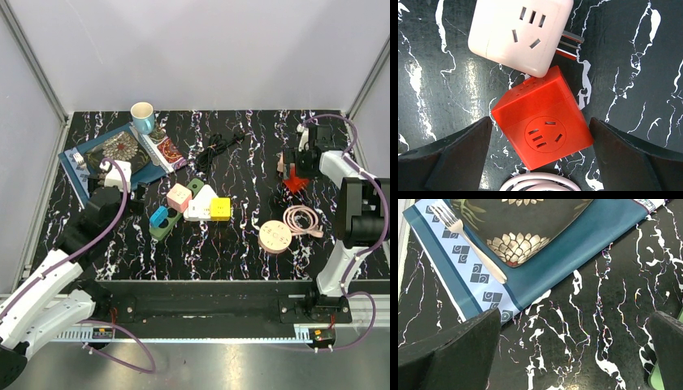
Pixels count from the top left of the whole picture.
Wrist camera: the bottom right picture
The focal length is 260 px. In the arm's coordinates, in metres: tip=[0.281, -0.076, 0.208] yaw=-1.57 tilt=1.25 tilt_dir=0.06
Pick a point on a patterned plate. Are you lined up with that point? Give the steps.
Patterned plate: pixel (527, 199)
Where the gripper would land if lowered straight down: (603, 355)
Gap right in the picture ≈ -0.115 m
Gap up in the picture ≈ 0.242 m
Picture right, in the arm's axes = (cos(yaw), sin(yaw)) = (cos(-1.57), sin(-1.57)) = (0.001, -1.000)
Picture up, in the arm's axes = (-sin(yaw), cos(yaw)) = (1.000, 0.001)
Move = gap right · picture right + gap up · picture up = -0.115 · (0.001, -1.000) + 0.242 · (1.000, 0.001) = (0.242, 0.115) m
Goal = tip + move = (0.281, -0.076) + (0.242, 0.115) = (0.523, 0.039) m
Distance to move = √(0.242² + 0.115²) = 0.268 m
Lined up (within 0.02 m)? 0.268 ≥ 0.02, so no
